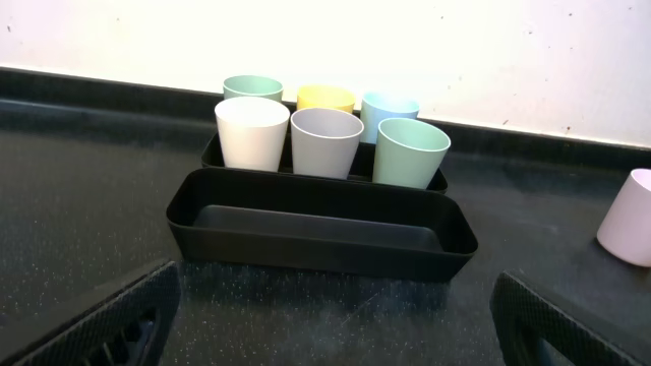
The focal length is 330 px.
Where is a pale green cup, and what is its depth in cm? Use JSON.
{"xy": [399, 167], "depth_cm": 34.8}
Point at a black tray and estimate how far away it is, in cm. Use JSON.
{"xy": [254, 218], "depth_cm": 33.6}
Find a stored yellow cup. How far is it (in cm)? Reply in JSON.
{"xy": [317, 96], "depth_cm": 45.1}
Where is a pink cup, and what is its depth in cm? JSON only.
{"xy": [625, 229], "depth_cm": 35.1}
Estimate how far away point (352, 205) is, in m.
0.342
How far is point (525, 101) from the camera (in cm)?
47.0
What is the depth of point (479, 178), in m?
0.478
